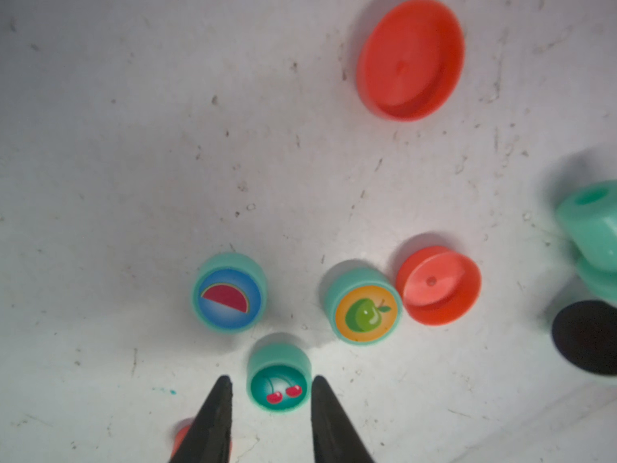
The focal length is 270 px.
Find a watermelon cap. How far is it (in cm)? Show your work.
Pixel: (229, 296)
Edges: (226, 332), (232, 253)
Apparent size = sqrt((232 - 226)^2 + (332 - 253)^2) = 79 px
Actual size: about 2.7 cm
Depth = focal length * actual size / apparent size = 270 * 2.7 / 79 = 9.2 cm
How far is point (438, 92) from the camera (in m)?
0.08
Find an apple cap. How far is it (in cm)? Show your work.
Pixel: (364, 309)
Edges: (345, 272), (379, 340)
Apparent size = sqrt((379 - 345)^2 + (340 - 272)^2) = 76 px
Actual size: about 2.7 cm
Depth = focal length * actual size / apparent size = 270 * 2.7 / 76 = 9.6 cm
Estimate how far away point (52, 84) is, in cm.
7.7
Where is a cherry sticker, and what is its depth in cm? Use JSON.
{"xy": [278, 387], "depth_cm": 10.5}
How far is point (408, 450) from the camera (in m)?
0.13
